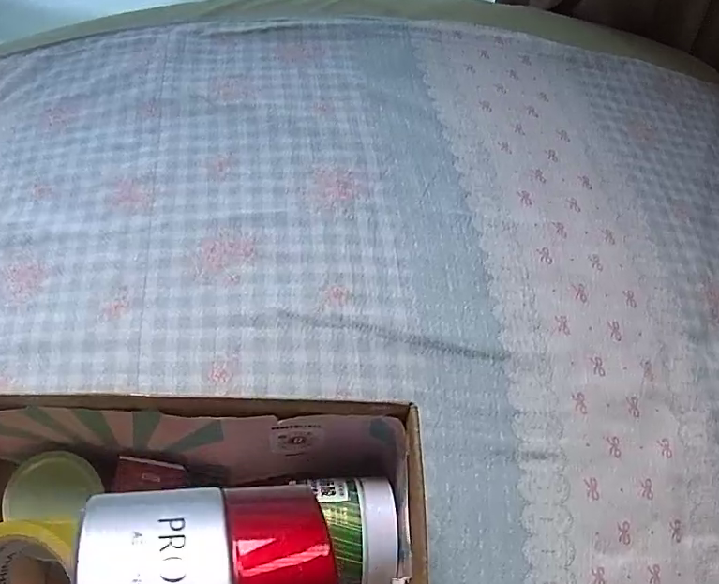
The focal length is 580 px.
### Need depth of the spot at pixel column 434, row 578 from the camera. In cm, please. Roughly is fine.
32 cm

### How far is the spot at pixel column 206, row 403 from me, looking through this camera, in cm? Roughly is fine.
27 cm

### The spot at pixel column 181, row 514 or the spot at pixel column 524, row 203: which one is farther away from the camera?
the spot at pixel column 524, row 203

### Of the spot at pixel column 531, row 48 and the spot at pixel column 612, row 536, which sits deeper in the scene?
the spot at pixel column 531, row 48

### How much distance separates the camera from the spot at pixel column 582, row 488, in cm? Roughly is fine.
36 cm

